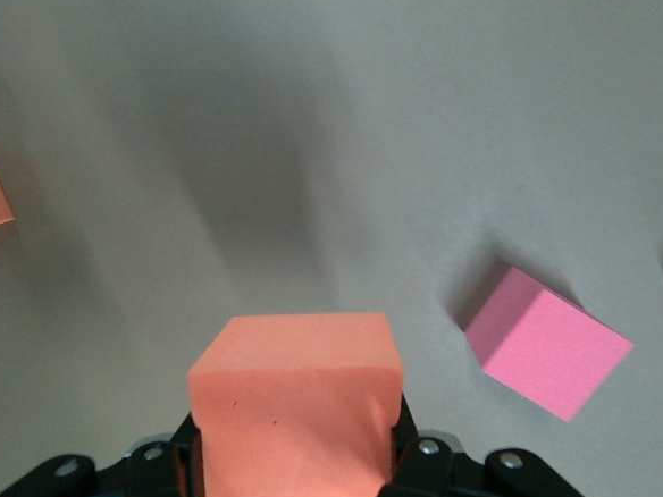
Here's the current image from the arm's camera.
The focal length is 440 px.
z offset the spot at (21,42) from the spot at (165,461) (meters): 0.20
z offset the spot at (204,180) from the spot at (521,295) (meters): 0.05
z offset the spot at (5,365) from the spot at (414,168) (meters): 0.06
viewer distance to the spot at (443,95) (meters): 0.28
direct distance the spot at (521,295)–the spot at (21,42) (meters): 0.38
